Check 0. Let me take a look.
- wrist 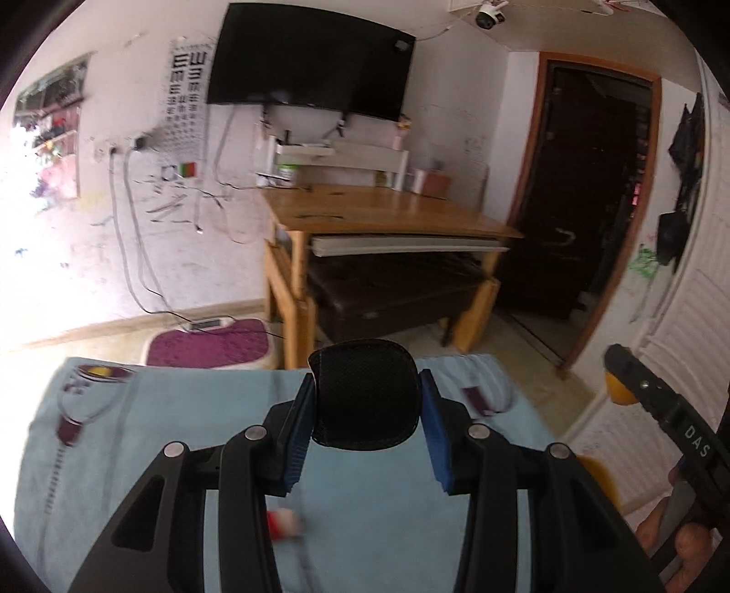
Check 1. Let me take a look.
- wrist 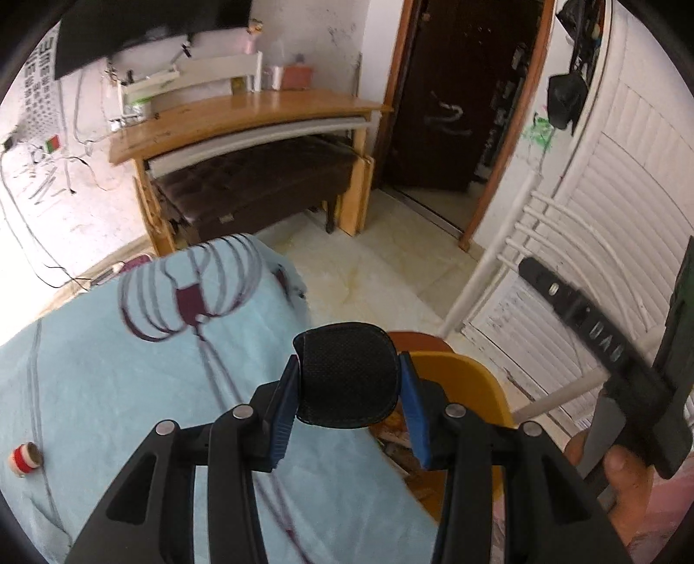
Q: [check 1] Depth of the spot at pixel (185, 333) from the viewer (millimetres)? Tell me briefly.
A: It's 171 mm away.
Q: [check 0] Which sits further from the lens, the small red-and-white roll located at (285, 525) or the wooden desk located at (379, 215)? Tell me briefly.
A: The wooden desk, it's more distant.
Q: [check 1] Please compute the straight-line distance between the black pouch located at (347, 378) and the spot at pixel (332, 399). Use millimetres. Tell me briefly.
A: About 12 mm, straight-line.
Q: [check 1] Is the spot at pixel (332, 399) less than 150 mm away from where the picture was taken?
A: yes
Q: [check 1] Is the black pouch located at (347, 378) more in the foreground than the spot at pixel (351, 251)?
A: yes
